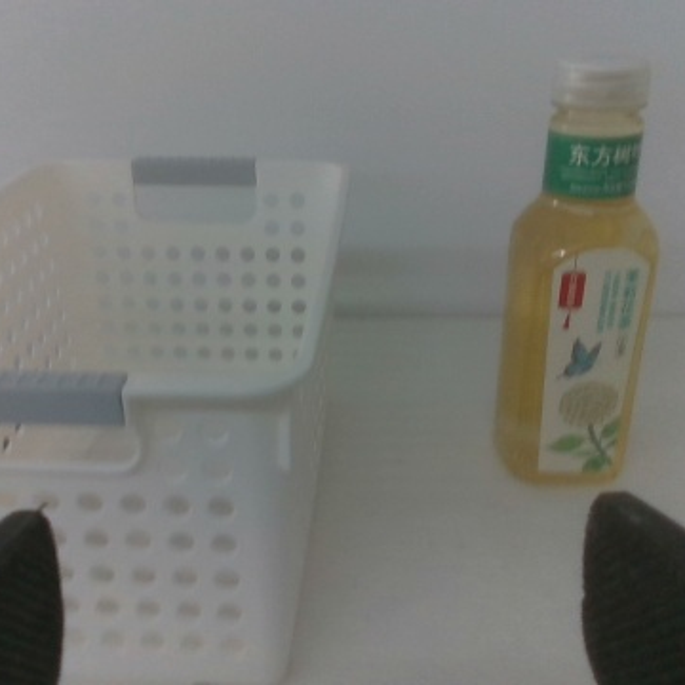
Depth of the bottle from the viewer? 15 in.
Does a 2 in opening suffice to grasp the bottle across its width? Nope.
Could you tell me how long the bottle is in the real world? 8 in.
